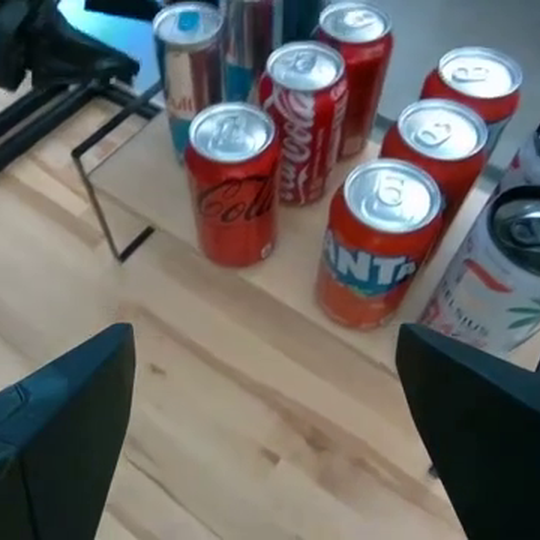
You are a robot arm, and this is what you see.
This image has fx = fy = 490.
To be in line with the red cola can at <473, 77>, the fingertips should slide 6.0 inches to the right.
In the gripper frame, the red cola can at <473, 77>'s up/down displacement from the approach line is 2.4 inches up.
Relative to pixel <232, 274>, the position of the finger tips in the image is lower.
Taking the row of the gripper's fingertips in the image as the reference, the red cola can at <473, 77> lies above it.
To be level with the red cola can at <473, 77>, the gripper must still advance 10.3 inches.
